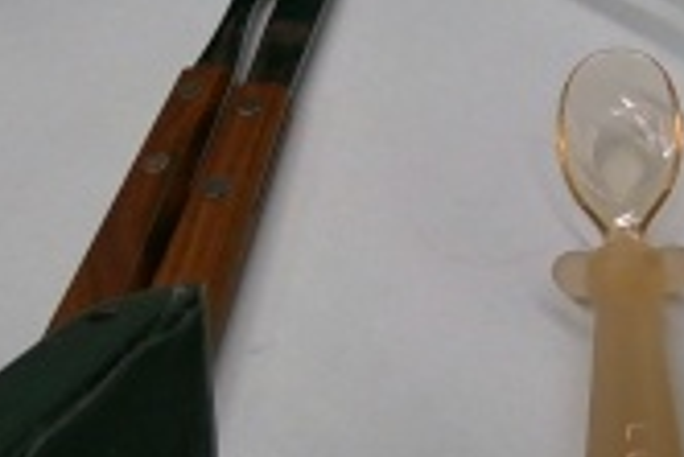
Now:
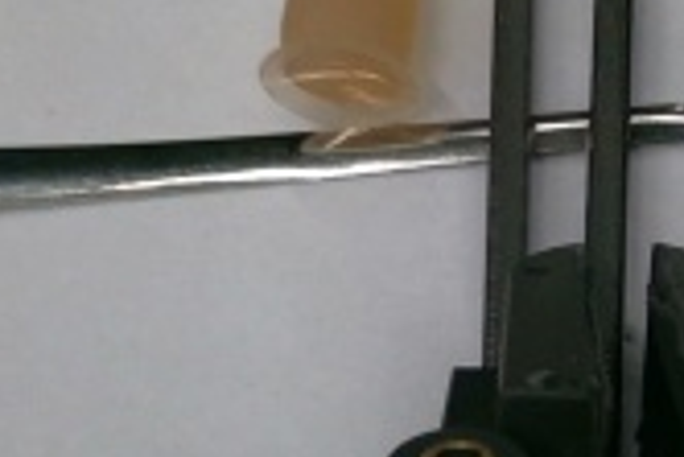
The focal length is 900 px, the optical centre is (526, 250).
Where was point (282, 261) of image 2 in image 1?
out of view
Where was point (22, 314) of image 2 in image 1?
out of view
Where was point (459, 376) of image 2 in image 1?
out of view
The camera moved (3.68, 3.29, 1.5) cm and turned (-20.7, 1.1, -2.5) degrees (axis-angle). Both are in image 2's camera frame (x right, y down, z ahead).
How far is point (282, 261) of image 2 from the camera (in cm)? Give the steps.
In image 1: out of view, so can't triangulate
Depth by eye ≈ 12.1 cm
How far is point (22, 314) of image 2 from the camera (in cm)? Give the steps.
In image 1: out of view, so can't triangulate
Depth by eye ≈ 12.1 cm
